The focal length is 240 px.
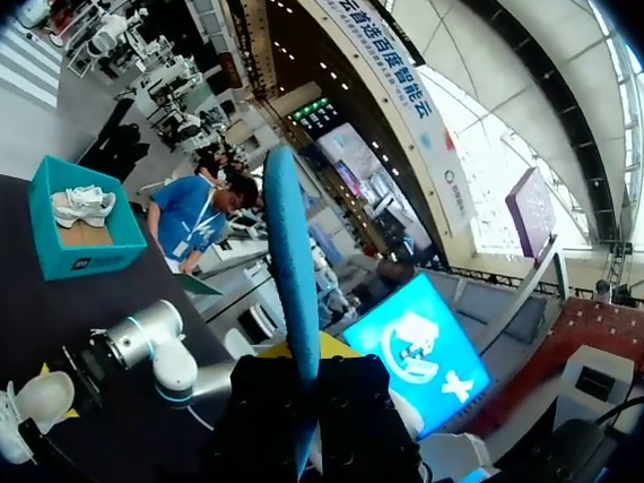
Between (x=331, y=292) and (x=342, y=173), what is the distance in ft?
14.656

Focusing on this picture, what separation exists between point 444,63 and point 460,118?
1.605m

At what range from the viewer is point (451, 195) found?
5828mm

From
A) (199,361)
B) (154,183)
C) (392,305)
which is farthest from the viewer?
(154,183)

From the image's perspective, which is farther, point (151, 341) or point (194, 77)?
point (194, 77)

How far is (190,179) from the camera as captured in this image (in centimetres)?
124.7

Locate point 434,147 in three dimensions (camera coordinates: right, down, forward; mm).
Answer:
(3033, -2497, 5555)

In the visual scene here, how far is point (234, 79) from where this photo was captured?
6.024 metres

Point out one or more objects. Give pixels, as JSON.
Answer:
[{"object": "shoe", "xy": [22, 410]}, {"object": "insole", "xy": [290, 258]}]

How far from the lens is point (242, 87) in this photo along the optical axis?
632.9cm

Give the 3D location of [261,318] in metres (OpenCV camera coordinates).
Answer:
(-0.765, 0.983, 2.877)

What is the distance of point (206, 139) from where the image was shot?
5811mm

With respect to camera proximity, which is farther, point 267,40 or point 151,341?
point 267,40

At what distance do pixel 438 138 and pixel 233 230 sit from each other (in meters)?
5.593

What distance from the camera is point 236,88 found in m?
6.257

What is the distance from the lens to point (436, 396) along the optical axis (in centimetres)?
120.2

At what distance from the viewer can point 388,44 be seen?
4249 mm

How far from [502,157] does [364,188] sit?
4010 mm
